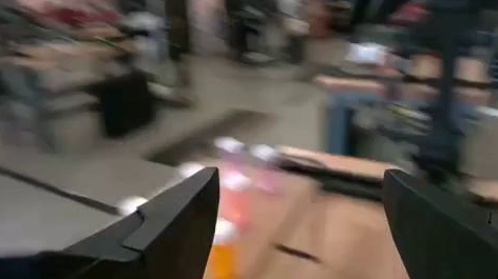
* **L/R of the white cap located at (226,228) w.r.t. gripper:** left
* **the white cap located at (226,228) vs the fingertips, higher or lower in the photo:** lower
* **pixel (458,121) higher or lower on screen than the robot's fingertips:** higher
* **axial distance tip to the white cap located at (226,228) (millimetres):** 166
